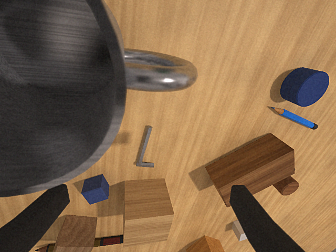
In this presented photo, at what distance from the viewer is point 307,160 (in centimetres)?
26.0

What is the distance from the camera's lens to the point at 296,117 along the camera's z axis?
0.640ft

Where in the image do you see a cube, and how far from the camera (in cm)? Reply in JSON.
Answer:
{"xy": [146, 212], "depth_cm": 16.3}

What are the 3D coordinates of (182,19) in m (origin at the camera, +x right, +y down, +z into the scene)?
(0.011, -0.080, 0.125)

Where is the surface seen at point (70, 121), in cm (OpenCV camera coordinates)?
(-5.7, -0.3, 9.8)

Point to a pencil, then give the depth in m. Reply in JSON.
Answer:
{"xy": [295, 118], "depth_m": 0.196}

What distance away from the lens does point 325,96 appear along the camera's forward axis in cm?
19.9

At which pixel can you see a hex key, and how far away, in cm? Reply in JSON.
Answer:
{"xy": [144, 149], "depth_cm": 17.1}

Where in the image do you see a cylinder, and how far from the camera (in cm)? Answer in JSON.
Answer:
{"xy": [304, 86], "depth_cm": 15.7}

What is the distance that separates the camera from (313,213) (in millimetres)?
369

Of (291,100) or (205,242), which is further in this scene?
(205,242)

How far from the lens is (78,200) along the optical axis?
0.19 metres

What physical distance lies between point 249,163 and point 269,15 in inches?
5.64

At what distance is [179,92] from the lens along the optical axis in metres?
0.15

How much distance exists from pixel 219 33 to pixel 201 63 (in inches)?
1.03

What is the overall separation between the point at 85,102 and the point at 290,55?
19.0 centimetres

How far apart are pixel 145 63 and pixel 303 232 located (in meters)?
0.56

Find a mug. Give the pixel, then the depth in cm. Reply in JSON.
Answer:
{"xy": [68, 88], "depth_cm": 12.7}

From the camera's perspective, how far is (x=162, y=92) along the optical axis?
0.492 ft

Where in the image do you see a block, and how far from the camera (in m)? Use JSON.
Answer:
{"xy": [95, 189], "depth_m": 0.164}

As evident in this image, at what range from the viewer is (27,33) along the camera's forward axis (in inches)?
4.16

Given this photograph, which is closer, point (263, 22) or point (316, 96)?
point (263, 22)

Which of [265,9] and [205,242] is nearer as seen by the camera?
[265,9]
